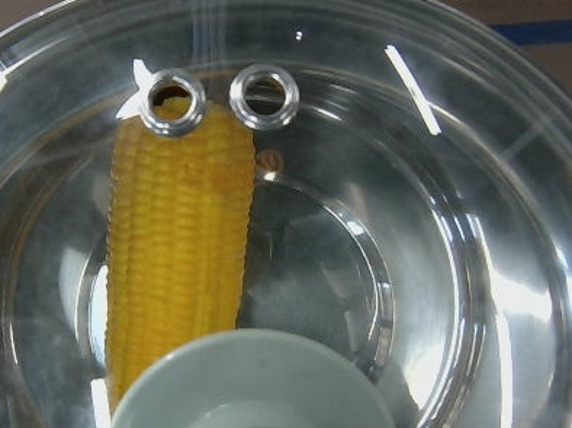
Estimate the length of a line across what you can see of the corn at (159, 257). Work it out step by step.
Real size ≈ 5.0 cm
Edge pixels: (107, 255), (246, 262)
Size in the image = √((246 − 107)² + (262 − 255)²) = 139 px
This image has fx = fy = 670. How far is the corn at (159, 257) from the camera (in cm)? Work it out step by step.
Distance = focal length × real size ÷ size in the image = 670 × 5.0 ÷ 139 = 24.1 cm
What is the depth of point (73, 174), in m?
0.225
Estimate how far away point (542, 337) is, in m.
0.222
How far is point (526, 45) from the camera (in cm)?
30.2
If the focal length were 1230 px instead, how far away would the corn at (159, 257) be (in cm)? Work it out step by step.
Distance = focal length × real size ÷ size in the image = 1230 × 5.0 ÷ 139 = 44.2 cm
